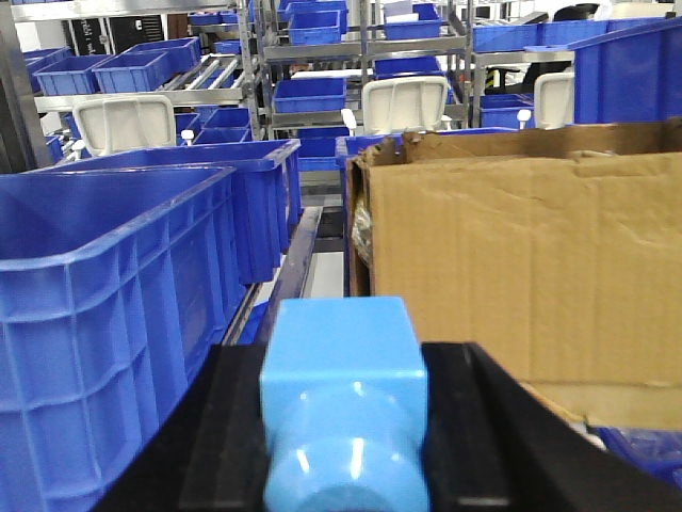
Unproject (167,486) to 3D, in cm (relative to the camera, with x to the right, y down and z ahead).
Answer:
(-2.3, 3.3, 7.1)

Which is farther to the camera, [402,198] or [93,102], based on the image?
[93,102]

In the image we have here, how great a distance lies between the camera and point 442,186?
0.35m

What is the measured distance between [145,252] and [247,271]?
34.0 centimetres

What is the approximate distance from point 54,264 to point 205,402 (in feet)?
0.67

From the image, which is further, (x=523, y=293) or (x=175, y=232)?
(x=175, y=232)

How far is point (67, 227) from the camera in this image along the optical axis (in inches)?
25.96

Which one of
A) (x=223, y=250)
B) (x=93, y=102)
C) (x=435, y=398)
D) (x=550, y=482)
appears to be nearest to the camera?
(x=550, y=482)

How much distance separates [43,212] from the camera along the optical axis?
653mm

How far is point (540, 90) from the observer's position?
2347 millimetres

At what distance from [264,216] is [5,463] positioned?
43.4 centimetres

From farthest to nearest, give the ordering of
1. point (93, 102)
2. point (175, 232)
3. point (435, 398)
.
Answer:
point (93, 102)
point (175, 232)
point (435, 398)

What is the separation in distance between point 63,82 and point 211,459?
3049 millimetres

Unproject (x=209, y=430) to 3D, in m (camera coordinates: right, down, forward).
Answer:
(-0.021, 0.030, 0.082)

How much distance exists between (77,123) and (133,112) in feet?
0.72

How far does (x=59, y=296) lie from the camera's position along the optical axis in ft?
0.87

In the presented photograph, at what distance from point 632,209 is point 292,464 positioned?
0.32 m

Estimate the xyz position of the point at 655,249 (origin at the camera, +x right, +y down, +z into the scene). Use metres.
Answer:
(0.198, 0.006, 0.338)

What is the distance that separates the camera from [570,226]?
34.4 cm

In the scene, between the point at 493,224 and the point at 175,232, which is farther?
the point at 175,232

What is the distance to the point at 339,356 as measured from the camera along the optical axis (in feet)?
0.31

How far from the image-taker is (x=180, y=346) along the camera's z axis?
0.41 metres

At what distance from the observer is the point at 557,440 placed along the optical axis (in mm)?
76
